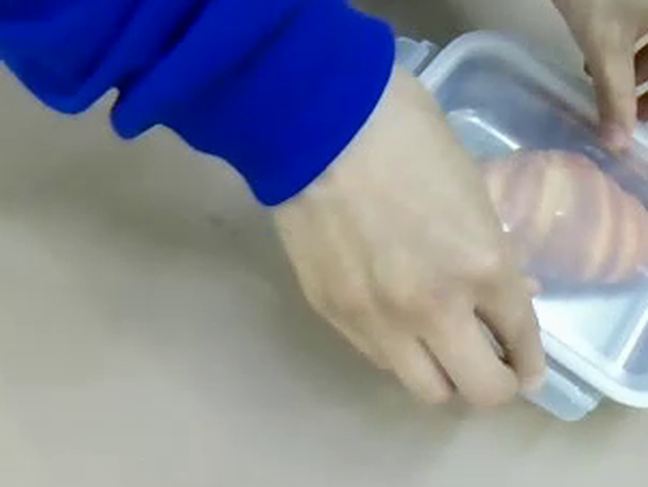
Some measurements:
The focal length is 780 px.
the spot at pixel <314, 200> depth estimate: 30 centimeters
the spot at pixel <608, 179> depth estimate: 39 centimeters
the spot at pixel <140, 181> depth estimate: 41 centimeters
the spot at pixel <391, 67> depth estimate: 29 centimeters
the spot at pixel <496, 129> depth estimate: 41 centimeters
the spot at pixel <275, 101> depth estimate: 28 centimeters
